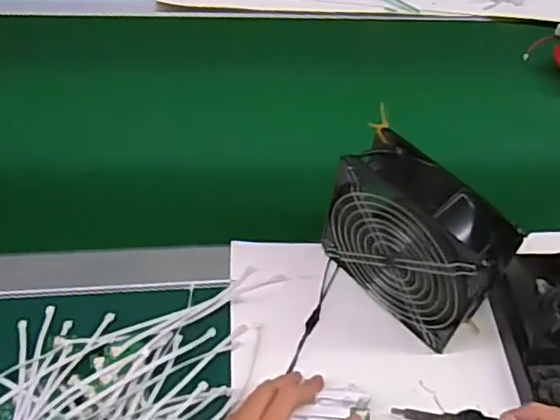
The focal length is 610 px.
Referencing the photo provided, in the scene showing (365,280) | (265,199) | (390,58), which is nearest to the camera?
(365,280)

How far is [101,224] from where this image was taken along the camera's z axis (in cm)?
103.9

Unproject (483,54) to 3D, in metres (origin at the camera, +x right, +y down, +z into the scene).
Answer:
(0.336, -0.256, 0.960)

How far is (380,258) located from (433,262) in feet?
0.196

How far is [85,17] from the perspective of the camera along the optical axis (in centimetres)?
85.2

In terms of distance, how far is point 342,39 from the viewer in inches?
39.15

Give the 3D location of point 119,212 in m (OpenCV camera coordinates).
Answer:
(-0.267, 0.000, 1.043)

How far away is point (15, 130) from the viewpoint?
0.917 meters

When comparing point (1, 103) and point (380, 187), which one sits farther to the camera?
point (1, 103)

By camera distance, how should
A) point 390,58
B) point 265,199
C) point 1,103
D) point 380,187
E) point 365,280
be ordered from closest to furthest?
point 380,187 → point 365,280 → point 1,103 → point 390,58 → point 265,199

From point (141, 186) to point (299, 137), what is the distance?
28.6 centimetres

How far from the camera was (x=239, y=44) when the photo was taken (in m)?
0.980

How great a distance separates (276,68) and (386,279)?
57.1 centimetres

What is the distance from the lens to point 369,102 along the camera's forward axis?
1.039 metres

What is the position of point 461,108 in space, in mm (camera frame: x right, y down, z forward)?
(315, -176, 1021)

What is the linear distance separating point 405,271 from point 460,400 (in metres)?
0.118

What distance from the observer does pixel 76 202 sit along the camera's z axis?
1.015m

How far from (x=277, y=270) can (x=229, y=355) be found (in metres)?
0.090

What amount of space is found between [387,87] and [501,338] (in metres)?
0.569

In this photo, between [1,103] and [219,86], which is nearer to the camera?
[1,103]

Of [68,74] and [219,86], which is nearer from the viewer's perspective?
[68,74]

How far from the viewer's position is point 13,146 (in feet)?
3.055

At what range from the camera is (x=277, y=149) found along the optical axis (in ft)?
3.551
